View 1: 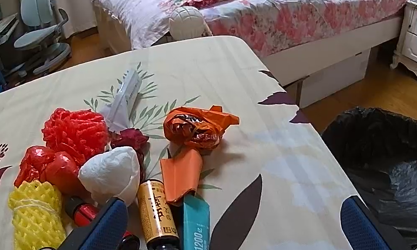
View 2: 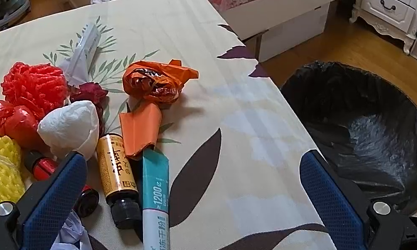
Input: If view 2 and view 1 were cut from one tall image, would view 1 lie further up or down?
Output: Up
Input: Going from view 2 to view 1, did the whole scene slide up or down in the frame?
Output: Down
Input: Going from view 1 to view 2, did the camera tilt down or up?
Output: Down
